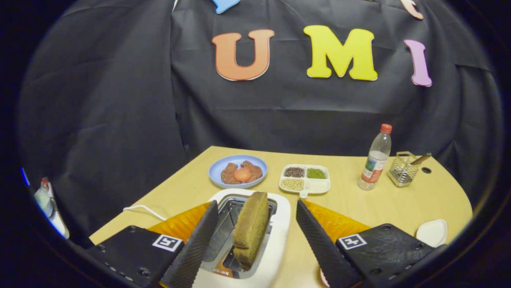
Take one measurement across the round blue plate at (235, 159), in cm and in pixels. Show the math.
True size ~ 20.5 cm
Edges: (208, 171), (267, 171)
Size in the image = 267 - 208 = 59 px
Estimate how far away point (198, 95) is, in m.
0.775
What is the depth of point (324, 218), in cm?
10.2
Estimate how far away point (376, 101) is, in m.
0.647
